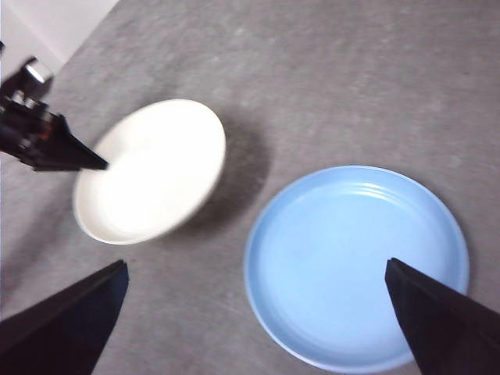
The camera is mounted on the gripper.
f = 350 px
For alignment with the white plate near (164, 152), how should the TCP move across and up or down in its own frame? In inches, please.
left: 4.9 in / down: 2.3 in
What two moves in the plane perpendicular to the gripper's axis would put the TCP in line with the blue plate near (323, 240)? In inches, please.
right: 2.7 in / down: 4.4 in
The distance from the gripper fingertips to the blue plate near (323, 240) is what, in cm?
25.1 cm
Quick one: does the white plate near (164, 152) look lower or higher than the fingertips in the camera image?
higher
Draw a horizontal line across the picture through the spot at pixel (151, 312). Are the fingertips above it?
yes
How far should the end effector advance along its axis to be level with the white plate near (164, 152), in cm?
35.5 cm
